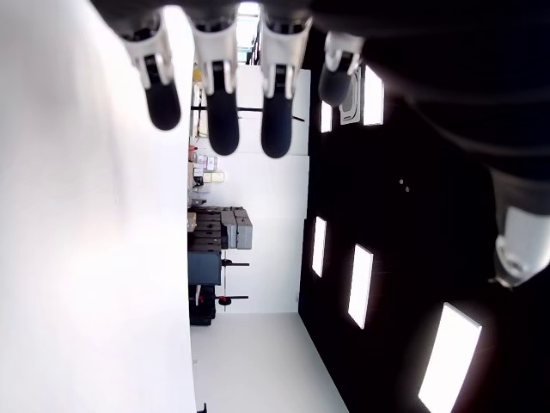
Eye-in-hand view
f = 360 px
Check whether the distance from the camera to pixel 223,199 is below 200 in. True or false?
True
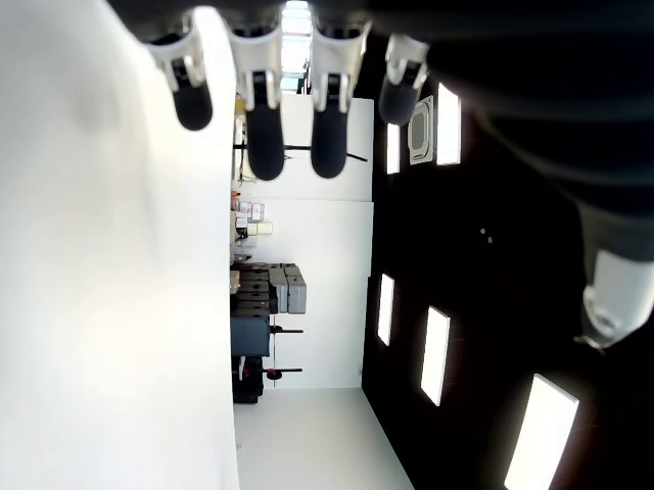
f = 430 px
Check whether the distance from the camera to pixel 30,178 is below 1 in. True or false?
False
